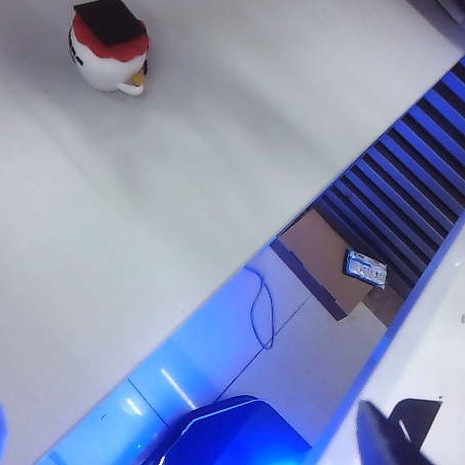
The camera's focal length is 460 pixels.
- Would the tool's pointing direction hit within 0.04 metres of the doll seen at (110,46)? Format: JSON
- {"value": false}
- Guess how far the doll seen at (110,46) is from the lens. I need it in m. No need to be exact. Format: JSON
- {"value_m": 0.31}
